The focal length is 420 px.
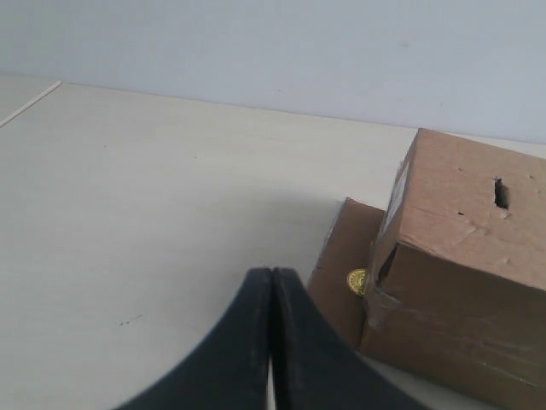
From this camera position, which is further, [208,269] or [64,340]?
[208,269]

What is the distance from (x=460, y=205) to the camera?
31.0 cm

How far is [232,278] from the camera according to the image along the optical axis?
374 mm

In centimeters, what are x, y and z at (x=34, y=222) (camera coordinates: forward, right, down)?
(40.9, -22.8, 3.5)

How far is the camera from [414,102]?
66.5cm

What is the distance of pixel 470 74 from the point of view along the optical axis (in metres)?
0.63

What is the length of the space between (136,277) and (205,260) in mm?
61

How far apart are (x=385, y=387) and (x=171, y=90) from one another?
67.4 centimetres

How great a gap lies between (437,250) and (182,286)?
0.687 ft

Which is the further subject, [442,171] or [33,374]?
[442,171]

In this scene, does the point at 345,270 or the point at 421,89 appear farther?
the point at 421,89

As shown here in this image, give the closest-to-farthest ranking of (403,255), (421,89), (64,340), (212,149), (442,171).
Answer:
(403,255), (64,340), (442,171), (212,149), (421,89)

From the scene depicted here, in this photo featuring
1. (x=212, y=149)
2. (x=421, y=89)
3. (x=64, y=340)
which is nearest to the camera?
(x=64, y=340)

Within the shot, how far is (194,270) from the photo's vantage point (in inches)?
14.87

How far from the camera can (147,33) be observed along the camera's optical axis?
63.6 centimetres

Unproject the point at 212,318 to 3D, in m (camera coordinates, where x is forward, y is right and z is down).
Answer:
(0.337, -0.048, 0.106)

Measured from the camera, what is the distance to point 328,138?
0.62m

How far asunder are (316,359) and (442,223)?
241 millimetres

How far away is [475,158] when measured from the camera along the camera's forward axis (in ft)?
1.23

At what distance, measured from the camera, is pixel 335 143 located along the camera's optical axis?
2.011 ft

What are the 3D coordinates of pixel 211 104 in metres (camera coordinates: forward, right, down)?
(0.680, -0.098, -0.132)

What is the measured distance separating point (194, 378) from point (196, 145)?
514 mm

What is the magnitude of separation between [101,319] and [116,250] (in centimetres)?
7.6
